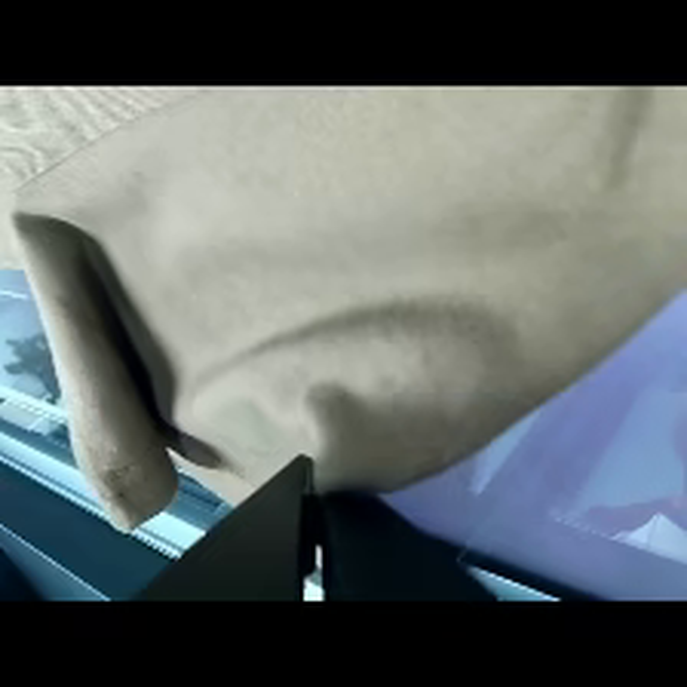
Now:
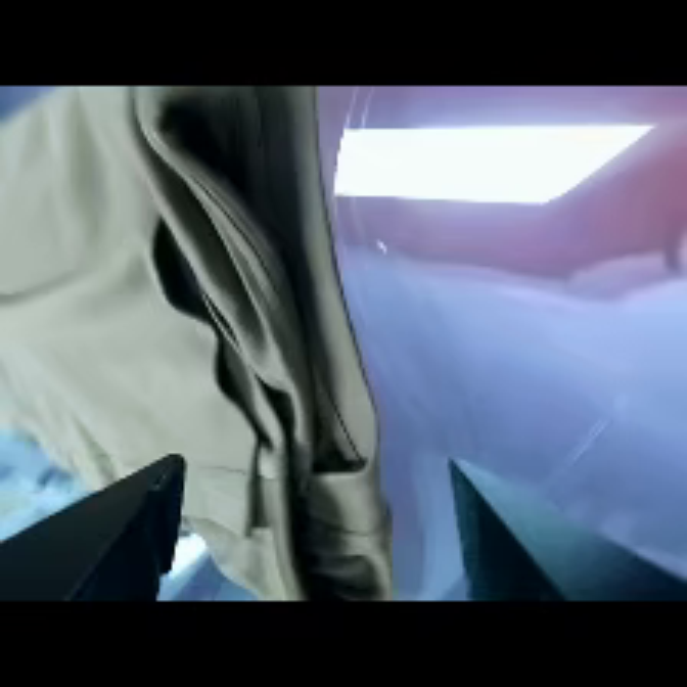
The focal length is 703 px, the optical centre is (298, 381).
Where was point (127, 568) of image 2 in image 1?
on the gripper
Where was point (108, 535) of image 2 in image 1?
on the gripper
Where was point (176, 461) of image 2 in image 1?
on the gripper
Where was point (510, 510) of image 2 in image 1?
on the gripper
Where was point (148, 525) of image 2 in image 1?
on the gripper
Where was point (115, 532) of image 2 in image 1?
on the gripper
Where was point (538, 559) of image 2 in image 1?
on the gripper
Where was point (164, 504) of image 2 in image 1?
on the gripper
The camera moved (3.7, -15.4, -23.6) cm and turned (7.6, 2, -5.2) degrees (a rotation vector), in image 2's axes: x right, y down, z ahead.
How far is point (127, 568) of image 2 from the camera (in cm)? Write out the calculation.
In image 1: it moves with the camera, so can't triangulate
Estimated depth ≈ 13.2 cm
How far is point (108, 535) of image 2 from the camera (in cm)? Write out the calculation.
In image 1: it moves with the camera, so can't triangulate
Estimated depth ≈ 12.3 cm
